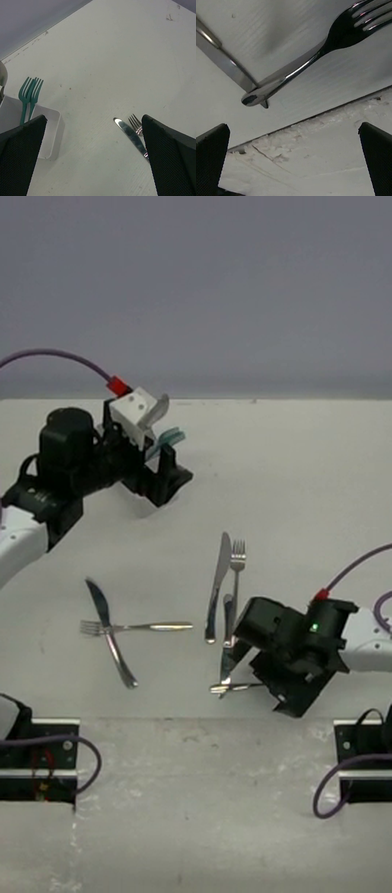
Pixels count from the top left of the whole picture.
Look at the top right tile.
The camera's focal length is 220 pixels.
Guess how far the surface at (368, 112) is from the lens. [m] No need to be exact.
0.18
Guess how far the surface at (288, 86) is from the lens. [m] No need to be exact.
0.19
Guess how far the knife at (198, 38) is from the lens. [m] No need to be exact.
0.17
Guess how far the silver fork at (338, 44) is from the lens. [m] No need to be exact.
0.15
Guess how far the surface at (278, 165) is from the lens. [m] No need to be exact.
0.28
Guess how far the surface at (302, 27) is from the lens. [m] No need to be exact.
0.15
